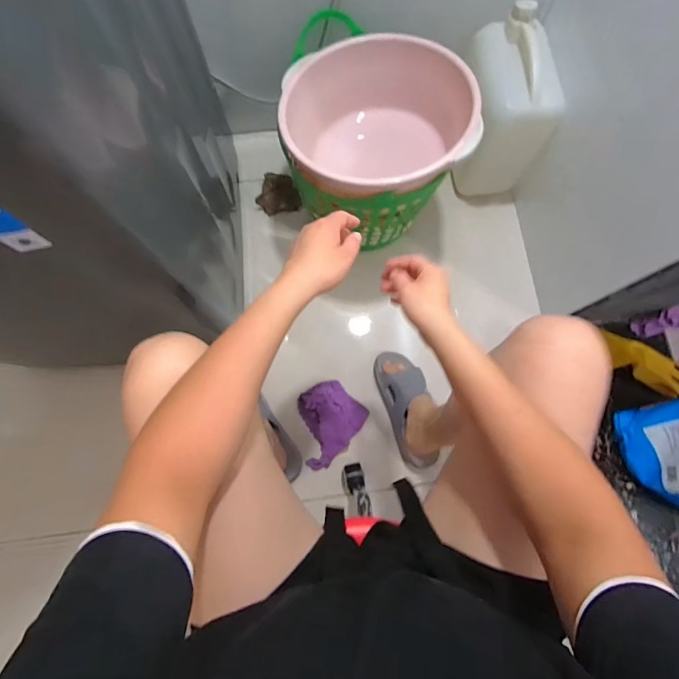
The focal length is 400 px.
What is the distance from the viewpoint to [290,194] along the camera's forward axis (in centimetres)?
99.8

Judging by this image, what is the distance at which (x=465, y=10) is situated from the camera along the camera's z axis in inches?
33.62

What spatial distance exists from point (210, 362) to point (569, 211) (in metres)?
0.857

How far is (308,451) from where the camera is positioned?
0.904 m

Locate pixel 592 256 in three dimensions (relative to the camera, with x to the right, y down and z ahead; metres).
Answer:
(0.517, -0.169, 0.801)

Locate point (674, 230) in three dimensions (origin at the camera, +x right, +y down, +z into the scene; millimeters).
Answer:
(514, -168, 601)

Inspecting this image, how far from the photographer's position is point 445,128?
0.776 metres

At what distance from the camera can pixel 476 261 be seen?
3.428ft

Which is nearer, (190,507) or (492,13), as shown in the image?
(190,507)

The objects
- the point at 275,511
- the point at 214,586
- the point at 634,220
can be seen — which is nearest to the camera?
the point at 214,586

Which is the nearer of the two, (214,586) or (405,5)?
(214,586)

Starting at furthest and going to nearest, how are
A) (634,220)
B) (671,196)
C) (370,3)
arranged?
1. (370,3)
2. (634,220)
3. (671,196)

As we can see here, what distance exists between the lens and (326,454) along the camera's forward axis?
0.886 meters

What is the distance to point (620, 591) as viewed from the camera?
0.267 meters

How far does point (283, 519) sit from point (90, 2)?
0.546 m

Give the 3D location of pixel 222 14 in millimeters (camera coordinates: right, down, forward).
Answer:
(-227, -634, 763)

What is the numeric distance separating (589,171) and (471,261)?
1.059ft

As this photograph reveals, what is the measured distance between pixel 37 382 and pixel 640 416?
60.39 inches

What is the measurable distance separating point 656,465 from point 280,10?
1.228m

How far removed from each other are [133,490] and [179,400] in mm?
82

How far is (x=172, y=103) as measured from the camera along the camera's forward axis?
537 mm

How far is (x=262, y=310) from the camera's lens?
0.391 meters

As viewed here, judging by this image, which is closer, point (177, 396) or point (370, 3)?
point (177, 396)
